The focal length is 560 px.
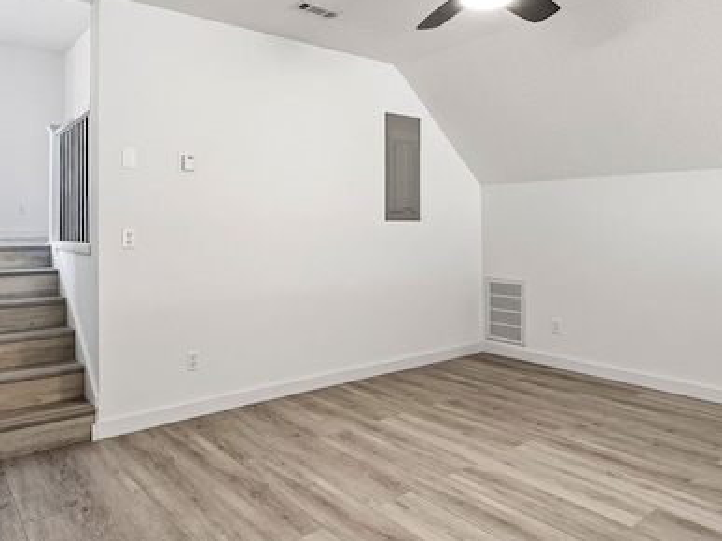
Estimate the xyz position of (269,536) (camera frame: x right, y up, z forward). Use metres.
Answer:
(-0.37, -1.07, 2.36)

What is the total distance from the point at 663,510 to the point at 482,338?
319cm

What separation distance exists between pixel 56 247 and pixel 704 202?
190 inches

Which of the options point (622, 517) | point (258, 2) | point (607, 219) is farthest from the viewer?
point (607, 219)

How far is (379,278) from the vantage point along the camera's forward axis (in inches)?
191

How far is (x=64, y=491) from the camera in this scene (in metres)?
2.79

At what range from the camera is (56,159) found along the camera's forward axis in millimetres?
4642

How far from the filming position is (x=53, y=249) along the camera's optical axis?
4.42 metres

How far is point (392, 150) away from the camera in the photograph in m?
4.89

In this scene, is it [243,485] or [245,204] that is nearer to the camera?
[243,485]

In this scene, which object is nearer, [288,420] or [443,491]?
[443,491]

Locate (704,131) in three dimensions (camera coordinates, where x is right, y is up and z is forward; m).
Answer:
(2.35, 0.95, 3.73)

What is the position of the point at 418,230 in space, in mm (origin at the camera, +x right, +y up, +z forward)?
(538, 378, 5128)

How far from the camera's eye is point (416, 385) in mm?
4546

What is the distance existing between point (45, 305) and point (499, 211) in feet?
12.8

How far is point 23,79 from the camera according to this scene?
20.4 feet

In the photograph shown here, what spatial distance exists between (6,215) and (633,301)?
254 inches

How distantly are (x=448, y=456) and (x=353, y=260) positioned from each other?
197 cm

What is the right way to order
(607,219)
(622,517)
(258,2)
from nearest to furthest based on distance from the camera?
(622,517) < (258,2) < (607,219)

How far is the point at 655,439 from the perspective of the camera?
3.33 metres

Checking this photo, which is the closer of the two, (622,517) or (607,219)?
(622,517)

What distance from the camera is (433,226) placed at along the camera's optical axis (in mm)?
5235

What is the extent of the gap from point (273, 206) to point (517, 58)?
2123 mm
